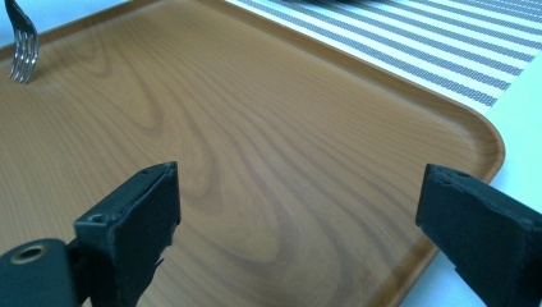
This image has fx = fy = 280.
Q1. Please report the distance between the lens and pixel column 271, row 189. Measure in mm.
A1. roughly 154 millimetres

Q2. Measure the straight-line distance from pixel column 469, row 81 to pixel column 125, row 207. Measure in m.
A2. roughly 0.236 metres

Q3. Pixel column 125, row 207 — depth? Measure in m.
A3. roughly 0.063 metres

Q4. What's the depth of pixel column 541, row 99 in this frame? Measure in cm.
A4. roughly 18.5 centimetres

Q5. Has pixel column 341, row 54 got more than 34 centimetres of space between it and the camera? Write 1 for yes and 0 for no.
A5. 0

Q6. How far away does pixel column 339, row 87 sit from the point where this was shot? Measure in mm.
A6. roughly 204 millimetres

